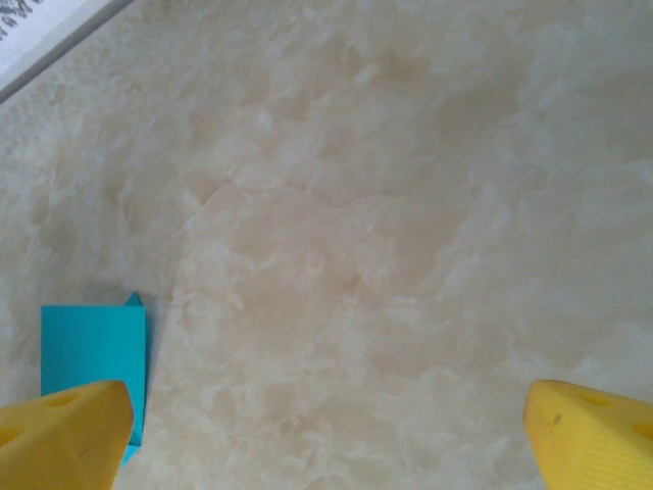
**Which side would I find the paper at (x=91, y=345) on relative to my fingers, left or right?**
My answer: left.

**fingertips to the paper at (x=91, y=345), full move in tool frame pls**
Move 7.3 inches left, 5.2 inches down and 7.1 inches forward.

